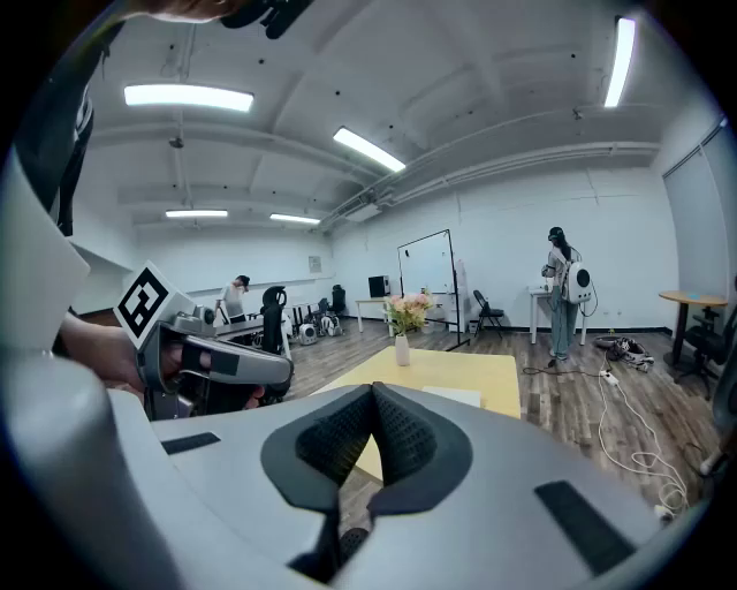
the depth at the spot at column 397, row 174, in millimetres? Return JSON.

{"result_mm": 2998}

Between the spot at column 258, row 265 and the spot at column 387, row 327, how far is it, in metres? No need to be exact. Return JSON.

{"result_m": 3.75}

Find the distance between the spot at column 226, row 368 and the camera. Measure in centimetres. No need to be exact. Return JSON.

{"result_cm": 12}

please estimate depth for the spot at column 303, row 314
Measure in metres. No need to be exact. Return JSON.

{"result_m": 4.84}

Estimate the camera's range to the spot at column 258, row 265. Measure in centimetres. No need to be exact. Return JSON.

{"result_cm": 413}

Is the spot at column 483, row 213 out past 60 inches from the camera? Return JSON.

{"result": true}

